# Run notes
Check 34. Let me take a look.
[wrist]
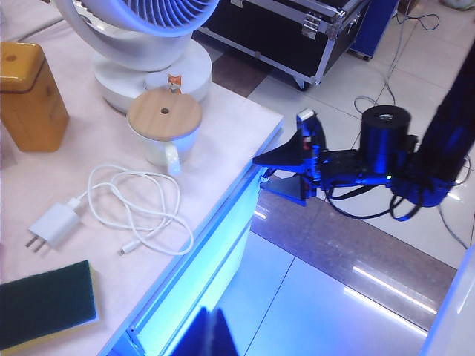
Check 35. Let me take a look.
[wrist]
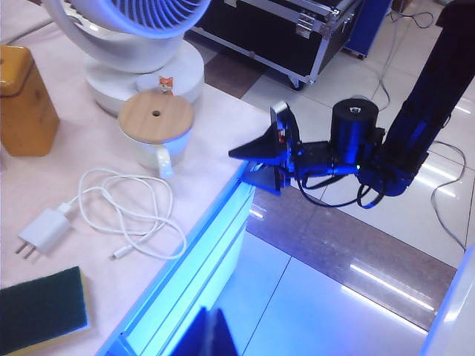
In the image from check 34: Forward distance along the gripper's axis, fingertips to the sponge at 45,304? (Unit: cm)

18.5cm.

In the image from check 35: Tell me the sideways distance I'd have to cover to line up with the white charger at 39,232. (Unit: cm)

24.3cm left.

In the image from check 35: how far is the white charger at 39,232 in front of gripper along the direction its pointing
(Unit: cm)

26.3cm.

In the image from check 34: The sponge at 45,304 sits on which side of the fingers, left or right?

Left.

